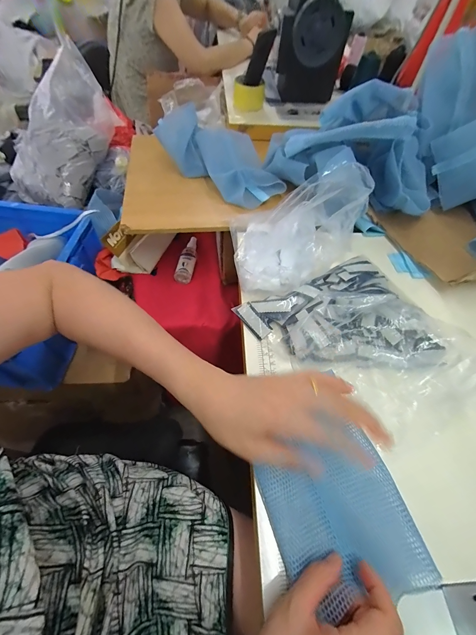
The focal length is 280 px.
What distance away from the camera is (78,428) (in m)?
0.611

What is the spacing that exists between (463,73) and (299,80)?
1.320ft

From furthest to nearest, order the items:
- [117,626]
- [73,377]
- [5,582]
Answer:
[73,377]
[117,626]
[5,582]

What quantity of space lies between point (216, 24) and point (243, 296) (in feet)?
4.616

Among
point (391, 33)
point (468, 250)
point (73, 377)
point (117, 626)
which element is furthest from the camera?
point (391, 33)

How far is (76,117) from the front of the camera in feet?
2.218

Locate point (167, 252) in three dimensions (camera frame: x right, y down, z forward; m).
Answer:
(-0.172, -0.159, 0.681)

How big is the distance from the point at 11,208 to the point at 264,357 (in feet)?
2.068

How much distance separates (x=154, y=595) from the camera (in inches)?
14.19

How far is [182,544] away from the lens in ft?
1.200

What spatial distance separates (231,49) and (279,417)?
1.299 meters

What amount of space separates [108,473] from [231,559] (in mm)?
229

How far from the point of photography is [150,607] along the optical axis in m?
0.358

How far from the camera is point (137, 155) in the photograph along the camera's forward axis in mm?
684

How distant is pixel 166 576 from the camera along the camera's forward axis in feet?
1.177

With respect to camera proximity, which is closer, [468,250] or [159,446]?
[468,250]

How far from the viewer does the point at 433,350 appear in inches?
14.73

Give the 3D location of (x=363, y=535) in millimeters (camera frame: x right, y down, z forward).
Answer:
(123, 214, 273)

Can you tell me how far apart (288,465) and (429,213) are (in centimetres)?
56.0

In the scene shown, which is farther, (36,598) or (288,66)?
(288,66)

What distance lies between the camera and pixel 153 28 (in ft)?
2.916

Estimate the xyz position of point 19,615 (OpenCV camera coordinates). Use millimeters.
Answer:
(-165, 225, 209)

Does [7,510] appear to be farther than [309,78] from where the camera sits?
No
